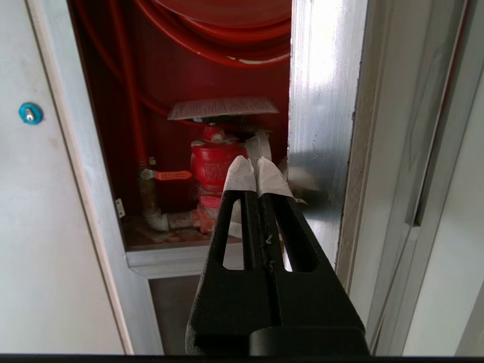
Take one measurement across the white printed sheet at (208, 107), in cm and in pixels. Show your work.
Real span ≈ 19.6 cm
Opposite edges: (170, 111), (272, 103)
Span in pixels = √((272 - 170)² + (111 - 103)²) = 102 px
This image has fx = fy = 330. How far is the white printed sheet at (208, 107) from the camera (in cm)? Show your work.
Depth = focal length × real span / span in pixels = 330 × 19.6 / 102 = 63.4 cm
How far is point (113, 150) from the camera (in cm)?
69.4
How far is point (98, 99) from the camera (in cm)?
65.2
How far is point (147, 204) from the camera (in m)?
0.715
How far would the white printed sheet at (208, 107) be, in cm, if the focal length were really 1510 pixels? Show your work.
Depth = focal length × real span / span in pixels = 1510 × 19.6 / 102 = 290.2 cm
